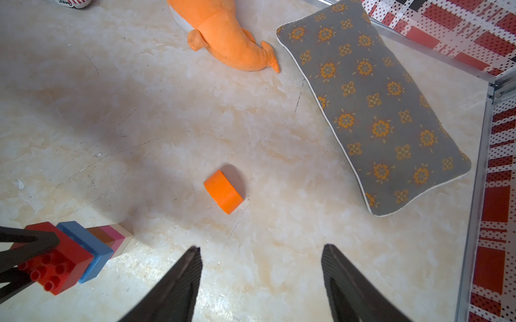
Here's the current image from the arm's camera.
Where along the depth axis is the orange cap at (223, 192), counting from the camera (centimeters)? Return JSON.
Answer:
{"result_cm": 26.4}
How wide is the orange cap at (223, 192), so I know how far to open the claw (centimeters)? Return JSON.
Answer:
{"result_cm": 3.1}
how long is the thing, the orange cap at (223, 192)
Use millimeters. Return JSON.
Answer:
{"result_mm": 60}
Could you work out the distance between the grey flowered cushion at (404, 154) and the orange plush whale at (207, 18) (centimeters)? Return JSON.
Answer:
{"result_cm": 37.0}
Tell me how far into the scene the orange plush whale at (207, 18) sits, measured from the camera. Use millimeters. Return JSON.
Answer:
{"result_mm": 296}
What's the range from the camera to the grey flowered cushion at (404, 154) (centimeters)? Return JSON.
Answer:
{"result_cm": 27.2}
